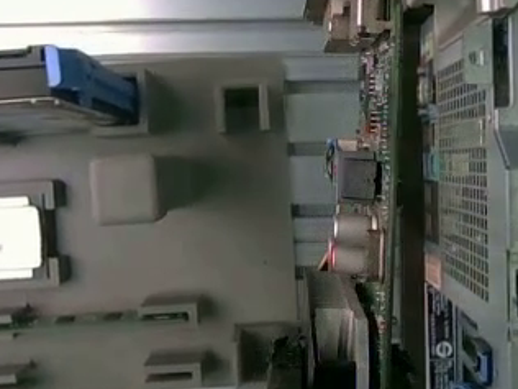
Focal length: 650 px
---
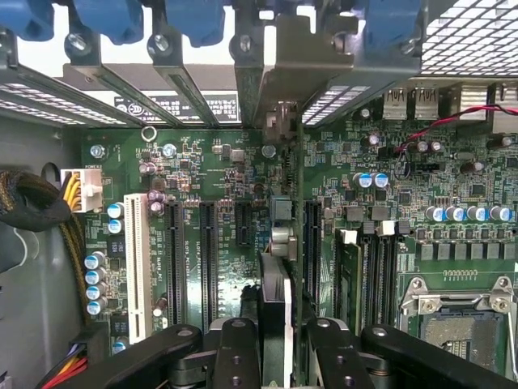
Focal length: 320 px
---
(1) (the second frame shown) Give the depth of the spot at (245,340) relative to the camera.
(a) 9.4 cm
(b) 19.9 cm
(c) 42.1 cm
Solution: (a)
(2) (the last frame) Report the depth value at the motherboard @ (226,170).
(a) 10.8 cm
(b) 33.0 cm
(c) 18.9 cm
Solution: (c)
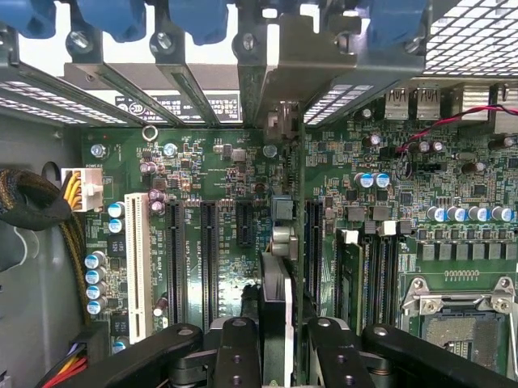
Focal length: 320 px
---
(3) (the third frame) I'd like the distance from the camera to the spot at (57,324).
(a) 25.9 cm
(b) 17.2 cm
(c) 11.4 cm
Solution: (b)
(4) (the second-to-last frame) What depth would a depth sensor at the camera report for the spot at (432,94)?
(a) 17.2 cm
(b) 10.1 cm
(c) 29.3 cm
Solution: (a)
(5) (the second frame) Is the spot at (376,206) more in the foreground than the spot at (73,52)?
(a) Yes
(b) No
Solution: (b)
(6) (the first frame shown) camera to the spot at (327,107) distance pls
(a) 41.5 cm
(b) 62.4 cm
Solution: (a)
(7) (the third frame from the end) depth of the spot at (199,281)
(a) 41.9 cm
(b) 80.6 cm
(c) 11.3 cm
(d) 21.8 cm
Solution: (a)
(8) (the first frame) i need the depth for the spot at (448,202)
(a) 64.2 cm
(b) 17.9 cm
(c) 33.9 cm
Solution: (c)
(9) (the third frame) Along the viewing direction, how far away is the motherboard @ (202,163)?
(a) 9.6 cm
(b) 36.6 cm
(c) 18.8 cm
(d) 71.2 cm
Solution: (c)
